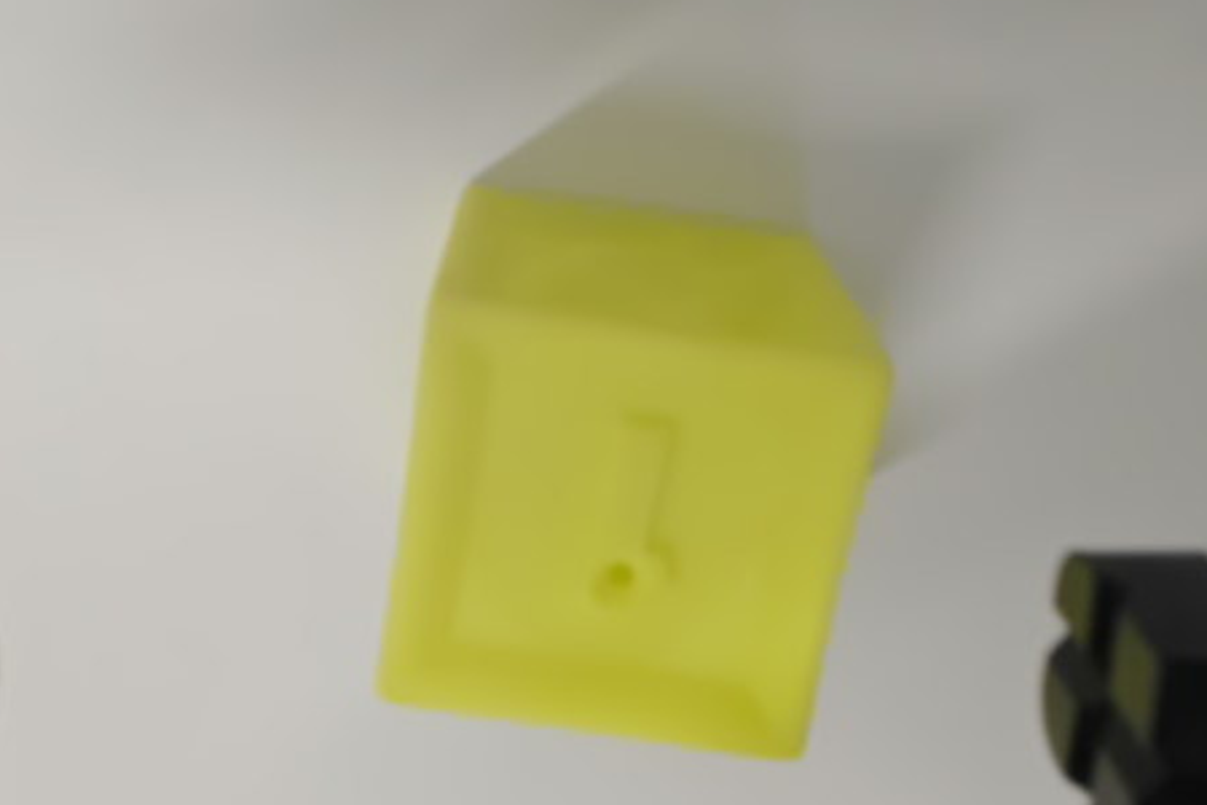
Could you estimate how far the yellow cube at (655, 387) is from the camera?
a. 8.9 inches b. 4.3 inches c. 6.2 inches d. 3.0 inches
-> c.
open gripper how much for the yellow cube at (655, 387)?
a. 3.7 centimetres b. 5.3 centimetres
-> b.
